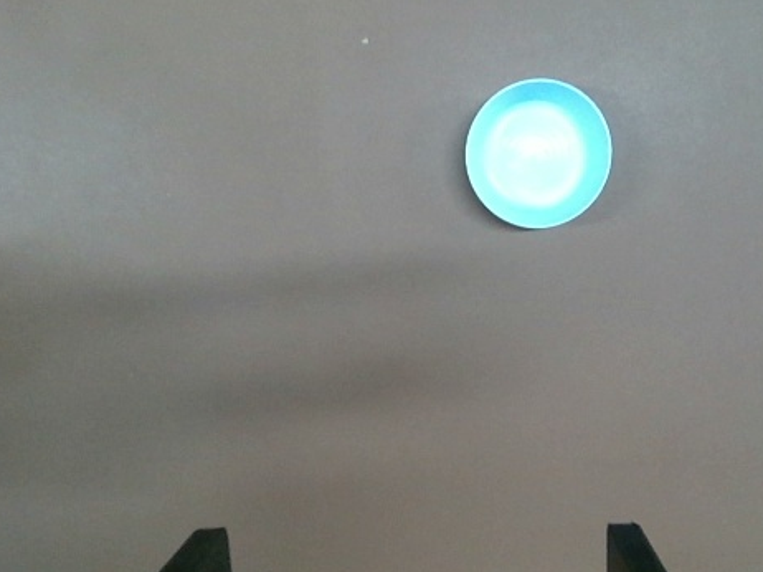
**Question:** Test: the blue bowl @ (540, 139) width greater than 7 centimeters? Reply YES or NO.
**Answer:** YES

